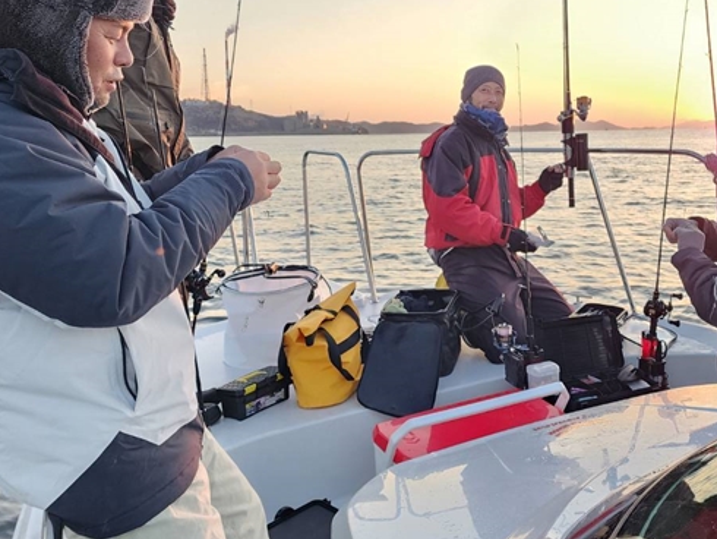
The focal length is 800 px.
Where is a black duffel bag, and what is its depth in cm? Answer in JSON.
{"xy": [411, 352], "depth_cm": 236.6}
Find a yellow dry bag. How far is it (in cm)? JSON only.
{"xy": [325, 352], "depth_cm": 231.8}
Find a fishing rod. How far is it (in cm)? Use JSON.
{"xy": [659, 303], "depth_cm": 246.7}
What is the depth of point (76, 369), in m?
1.127
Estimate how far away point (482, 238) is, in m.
2.879
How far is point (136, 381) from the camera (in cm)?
116.9
